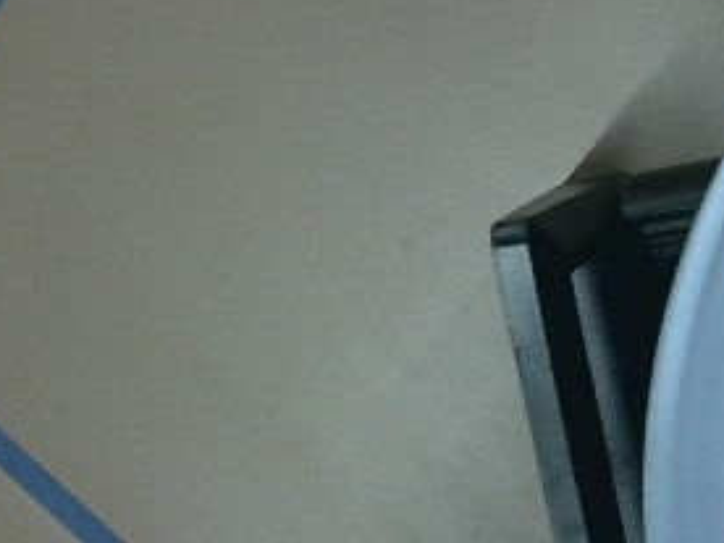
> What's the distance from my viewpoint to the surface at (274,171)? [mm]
Somewhere near 316mm.
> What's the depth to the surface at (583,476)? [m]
It's 0.219m away.
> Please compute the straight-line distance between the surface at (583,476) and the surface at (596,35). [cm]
Approximately 11.3cm.
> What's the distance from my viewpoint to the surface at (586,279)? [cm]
23.6cm or so.
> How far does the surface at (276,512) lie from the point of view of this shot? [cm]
I'd estimate 33.4cm.
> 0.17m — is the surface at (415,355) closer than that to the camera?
no
